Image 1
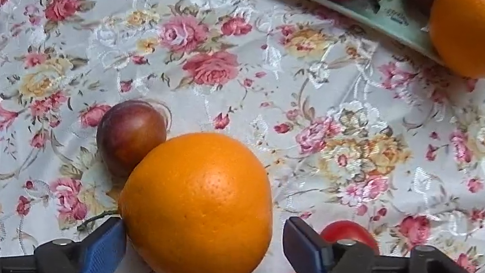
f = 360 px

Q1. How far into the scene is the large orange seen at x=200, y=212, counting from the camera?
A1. Depth: 12.7 centimeters.

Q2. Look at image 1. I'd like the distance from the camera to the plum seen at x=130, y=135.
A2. Roughly 16.7 centimeters from the viewpoint.

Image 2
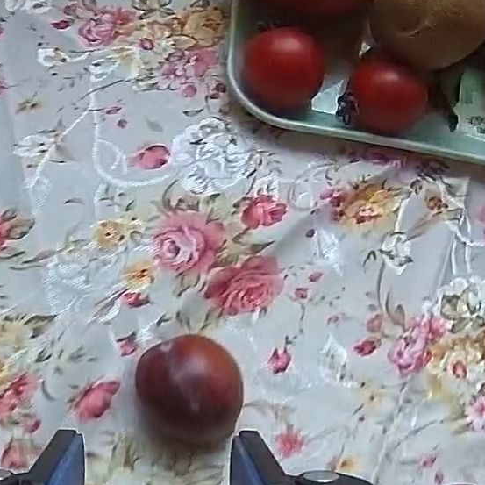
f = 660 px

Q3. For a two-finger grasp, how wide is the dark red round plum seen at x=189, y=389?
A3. Probably around 3.5 centimeters.

